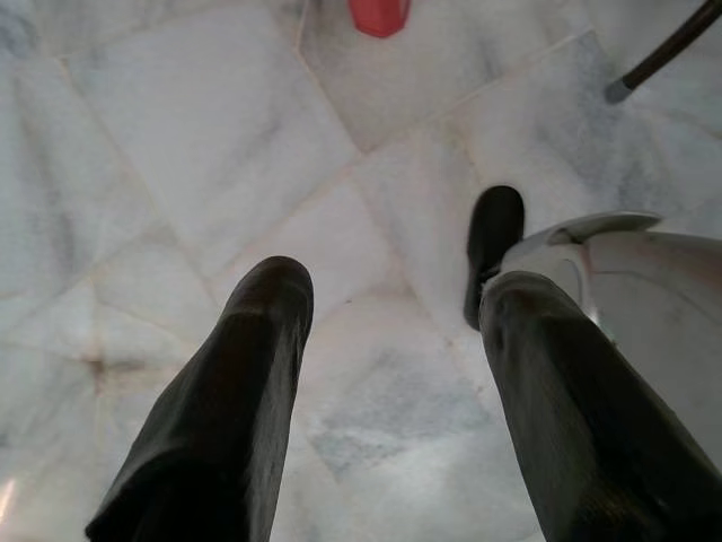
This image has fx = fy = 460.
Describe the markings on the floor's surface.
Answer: The floor is whitish with cloudy grey patches and thin tan lines running across it.
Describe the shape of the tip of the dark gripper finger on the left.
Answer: Rounded
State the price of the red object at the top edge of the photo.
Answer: Can't tell from the photo
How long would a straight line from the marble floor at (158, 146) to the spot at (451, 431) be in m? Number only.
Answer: 0.579
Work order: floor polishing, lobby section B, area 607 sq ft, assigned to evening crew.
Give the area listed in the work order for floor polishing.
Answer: The work order lists an area of 607 sq ft.
